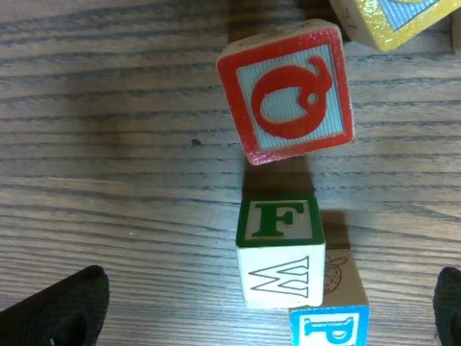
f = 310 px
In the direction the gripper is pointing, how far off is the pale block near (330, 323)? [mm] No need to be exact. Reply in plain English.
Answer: Moving straight along its axis, the tool tip reaches the level of the pale block near (330, 323) after 11 millimeters.
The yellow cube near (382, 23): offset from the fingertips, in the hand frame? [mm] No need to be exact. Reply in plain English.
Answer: For the tool tip to get to the yellow cube near (382, 23), move it 26 millimeters to the right, 72 millimeters up and 5 millimeters forward.
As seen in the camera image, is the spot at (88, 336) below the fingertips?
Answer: Yes.
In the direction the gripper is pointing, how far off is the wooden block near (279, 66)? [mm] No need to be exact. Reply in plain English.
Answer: Along the gripper's pointing direction, the wooden block near (279, 66) lies ahead of the fingertips by 6 millimeters.
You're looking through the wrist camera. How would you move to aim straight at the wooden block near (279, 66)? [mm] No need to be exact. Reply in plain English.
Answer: The planar move that aligns the end effector with the wooden block near (279, 66) is 4 millimeters to the right and 62 millimeters up.
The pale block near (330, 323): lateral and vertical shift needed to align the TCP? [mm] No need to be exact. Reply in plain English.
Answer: To face the pale block near (330, 323) head-on, the hand should translate 25 millimeters to the right and 32 millimeters down.
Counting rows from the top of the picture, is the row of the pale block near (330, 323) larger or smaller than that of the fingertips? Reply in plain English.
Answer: The row number is larger for the pale block near (330, 323).
